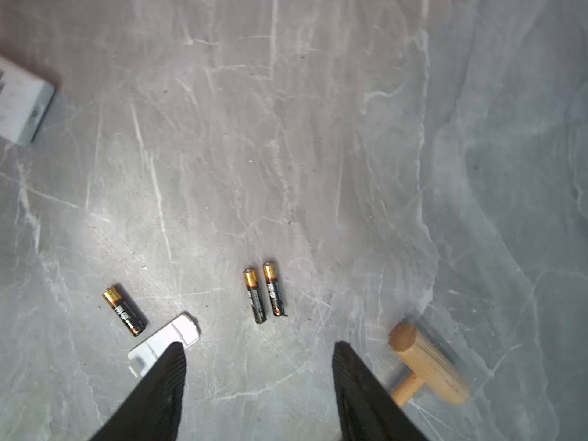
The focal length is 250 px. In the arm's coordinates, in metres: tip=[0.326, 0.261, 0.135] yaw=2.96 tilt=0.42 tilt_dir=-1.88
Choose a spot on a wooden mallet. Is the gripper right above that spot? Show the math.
Wooden mallet: pixel (426, 366)
Where the gripper would land: (253, 270)
Error right in the image ~ 0.143 m
Error up in the image ~ -0.074 m
Image right, in the arm's axes = (cos(yaw), sin(yaw)) = (cos(2.96), sin(2.96)) = (-0.984, 0.181)
Image up, in the arm's axes = (-sin(yaw), cos(yaw)) = (-0.181, -0.984)
Move = error right * image right + error up * image up = 0.143 * (-0.984, 0.181) + (-0.074) * (-0.181, -0.984) = (-0.127, 0.099) m
Goal = tip + move = (0.326, 0.261) + (-0.127, 0.099) = (0.199, 0.360) m
Length of the move = sqrt((-0.127)**2 + 0.099**2) = 0.161 m
Lined up (within 0.02 m)? 0.161 >= 0.02, so no
